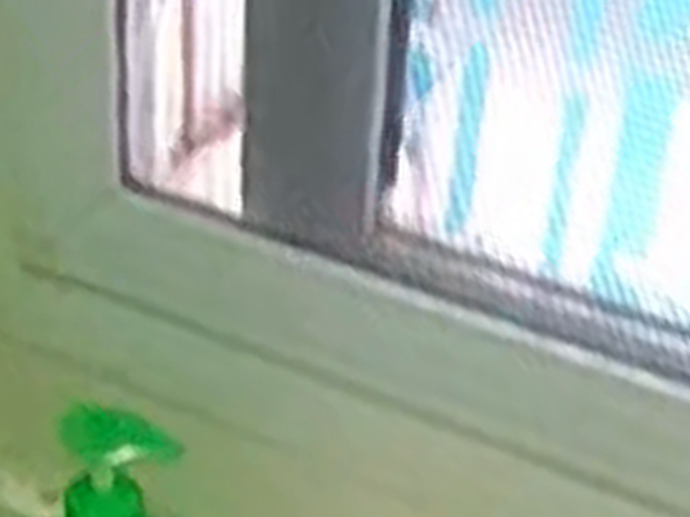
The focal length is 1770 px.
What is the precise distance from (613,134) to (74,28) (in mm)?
242

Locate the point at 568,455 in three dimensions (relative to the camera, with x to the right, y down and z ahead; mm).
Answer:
(83, 73, 658)

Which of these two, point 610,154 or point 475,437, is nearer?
point 610,154

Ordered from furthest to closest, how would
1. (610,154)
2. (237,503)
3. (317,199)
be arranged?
(237,503), (317,199), (610,154)

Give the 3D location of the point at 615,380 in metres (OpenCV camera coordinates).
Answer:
(0.096, 0.043, 0.632)

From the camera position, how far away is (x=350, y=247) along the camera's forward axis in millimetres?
656

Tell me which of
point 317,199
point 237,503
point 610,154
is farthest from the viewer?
point 237,503

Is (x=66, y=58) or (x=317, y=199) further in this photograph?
(x=66, y=58)

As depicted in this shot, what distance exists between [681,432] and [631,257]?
0.072 metres

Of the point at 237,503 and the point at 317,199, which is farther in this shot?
the point at 237,503

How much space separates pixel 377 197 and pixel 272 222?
4.2 cm

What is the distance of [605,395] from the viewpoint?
639mm

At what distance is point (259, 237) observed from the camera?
66.4 cm

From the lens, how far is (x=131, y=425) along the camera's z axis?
65.4 centimetres

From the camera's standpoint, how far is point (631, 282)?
610mm

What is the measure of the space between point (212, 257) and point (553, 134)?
0.147 m

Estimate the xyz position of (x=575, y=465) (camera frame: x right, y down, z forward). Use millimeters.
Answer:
(86, 77, 659)

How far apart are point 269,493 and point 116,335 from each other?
8.9 cm

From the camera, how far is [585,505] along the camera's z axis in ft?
2.188

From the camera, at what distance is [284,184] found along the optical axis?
65.2cm

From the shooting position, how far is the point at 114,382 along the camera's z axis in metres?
0.705

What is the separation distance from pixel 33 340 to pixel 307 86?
172mm

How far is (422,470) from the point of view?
684 millimetres
